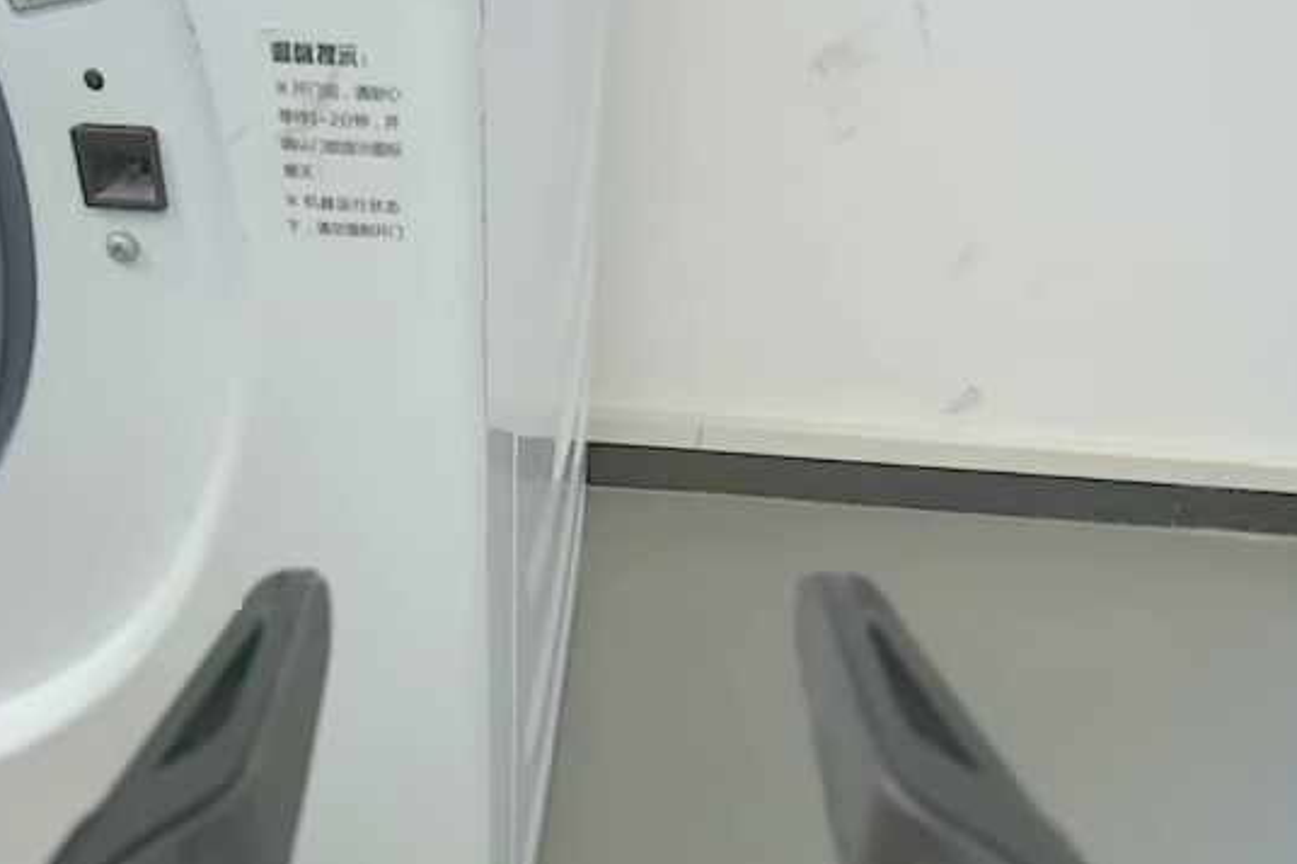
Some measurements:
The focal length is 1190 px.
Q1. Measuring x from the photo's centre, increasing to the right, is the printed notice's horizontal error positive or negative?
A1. negative

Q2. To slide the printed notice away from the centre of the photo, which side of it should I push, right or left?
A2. right

